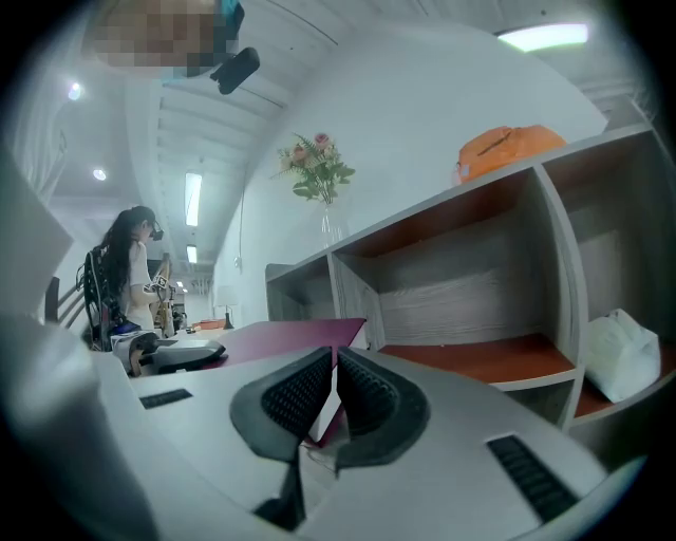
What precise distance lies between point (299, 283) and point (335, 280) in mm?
249

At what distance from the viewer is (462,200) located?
155 mm

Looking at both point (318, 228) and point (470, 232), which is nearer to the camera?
point (470, 232)

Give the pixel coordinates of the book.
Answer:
[276,339]

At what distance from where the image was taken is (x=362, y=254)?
32.4 cm

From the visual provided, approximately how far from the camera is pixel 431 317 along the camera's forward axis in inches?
10.72

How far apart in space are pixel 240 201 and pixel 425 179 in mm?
1977

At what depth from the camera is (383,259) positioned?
346 mm

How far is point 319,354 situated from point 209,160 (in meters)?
2.53

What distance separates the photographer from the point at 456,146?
0.765 feet

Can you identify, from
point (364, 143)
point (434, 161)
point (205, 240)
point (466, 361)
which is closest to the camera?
point (466, 361)

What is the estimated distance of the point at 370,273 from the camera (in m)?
0.35

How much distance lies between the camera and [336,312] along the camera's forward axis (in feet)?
0.87

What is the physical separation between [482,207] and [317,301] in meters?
0.47

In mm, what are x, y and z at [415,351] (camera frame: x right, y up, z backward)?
(146, -156, -262)

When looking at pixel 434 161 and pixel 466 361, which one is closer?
pixel 466 361

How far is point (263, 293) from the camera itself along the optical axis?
87.9 cm

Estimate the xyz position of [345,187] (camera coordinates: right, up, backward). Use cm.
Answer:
(2.5, 23.4, -43.6)
